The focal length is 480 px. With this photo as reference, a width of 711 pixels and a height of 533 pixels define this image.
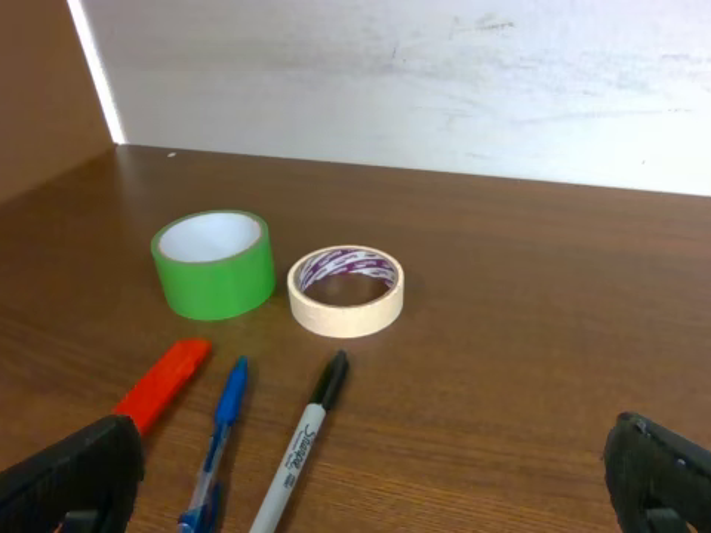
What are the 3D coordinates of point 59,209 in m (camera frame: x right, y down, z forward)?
(-0.327, -0.063, 0.547)

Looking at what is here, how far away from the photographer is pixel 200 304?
36.5 cm

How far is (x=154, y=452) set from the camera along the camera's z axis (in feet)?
0.903

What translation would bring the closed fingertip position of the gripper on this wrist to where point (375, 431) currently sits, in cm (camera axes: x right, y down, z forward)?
(0.8, 6.3, 18.6)

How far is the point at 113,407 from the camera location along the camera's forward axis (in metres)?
0.304

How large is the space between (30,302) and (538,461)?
399mm

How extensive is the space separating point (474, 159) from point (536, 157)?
73 mm

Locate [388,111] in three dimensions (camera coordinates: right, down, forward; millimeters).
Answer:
(41, -190, 589)

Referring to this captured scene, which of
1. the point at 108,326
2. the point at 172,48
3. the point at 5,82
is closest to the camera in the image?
the point at 108,326

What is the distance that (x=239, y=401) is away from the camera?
0.294 metres

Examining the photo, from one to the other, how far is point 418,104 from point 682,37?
0.909 feet

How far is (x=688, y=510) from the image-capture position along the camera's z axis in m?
0.070

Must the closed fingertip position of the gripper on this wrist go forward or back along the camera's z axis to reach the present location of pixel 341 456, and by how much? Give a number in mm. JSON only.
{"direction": "forward", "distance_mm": 173}

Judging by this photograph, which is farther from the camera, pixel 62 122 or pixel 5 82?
pixel 62 122

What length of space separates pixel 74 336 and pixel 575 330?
0.370 metres

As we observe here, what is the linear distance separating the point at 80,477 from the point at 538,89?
56.2cm

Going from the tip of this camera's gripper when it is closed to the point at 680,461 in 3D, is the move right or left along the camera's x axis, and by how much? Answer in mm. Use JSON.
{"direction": "right", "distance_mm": 47}

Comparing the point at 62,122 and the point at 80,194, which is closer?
the point at 80,194

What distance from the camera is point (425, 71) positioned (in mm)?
551

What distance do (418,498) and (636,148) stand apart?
0.475m

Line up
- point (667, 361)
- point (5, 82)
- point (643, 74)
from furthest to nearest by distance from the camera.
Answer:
point (5, 82), point (643, 74), point (667, 361)

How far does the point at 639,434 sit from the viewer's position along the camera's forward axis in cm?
8.3

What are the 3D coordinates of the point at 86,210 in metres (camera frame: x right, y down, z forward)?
(-0.295, -0.061, 0.541)

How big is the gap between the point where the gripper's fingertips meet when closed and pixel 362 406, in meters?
0.209

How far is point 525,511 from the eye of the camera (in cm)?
23.7

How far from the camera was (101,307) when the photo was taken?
391 millimetres

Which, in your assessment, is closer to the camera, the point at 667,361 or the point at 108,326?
the point at 667,361
